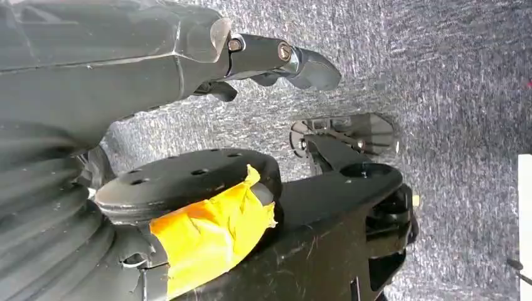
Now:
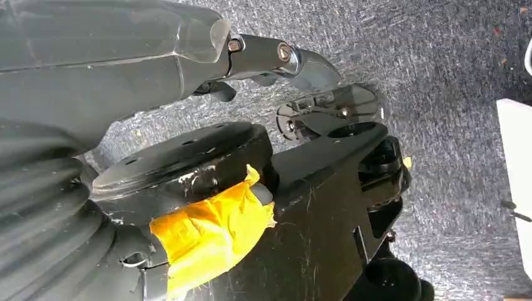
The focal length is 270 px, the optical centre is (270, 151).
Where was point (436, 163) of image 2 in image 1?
[445, 206]
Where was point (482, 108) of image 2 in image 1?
[502, 159]
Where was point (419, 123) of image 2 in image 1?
[434, 163]
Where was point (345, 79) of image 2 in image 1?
[365, 107]
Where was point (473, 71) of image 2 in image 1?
[499, 120]
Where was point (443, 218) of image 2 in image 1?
[444, 263]
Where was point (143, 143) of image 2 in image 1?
[155, 134]
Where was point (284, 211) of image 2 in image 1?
[283, 258]
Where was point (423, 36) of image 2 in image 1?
[452, 76]
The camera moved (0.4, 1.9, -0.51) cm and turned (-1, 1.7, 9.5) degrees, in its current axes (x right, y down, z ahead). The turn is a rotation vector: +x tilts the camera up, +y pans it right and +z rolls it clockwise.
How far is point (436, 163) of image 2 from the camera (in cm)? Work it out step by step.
Same point in image 1: (445, 206)
Lens distortion: small
With the camera's turn undone = (445, 206) rotated by (1, -1.7, -9.5) degrees = (440, 172)
Disparity in y = 172 - 163 = 9 px, too small to triangulate
Estimated depth: about 53.7 cm
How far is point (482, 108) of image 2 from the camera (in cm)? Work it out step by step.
Same point in image 1: (502, 159)
Lens distortion: small
With the camera's turn undone = (502, 159) rotated by (1, -1.7, -9.5) degrees = (486, 117)
Disparity in y = 117 - 108 = 9 px, too small to triangulate
Estimated depth: about 47.9 cm
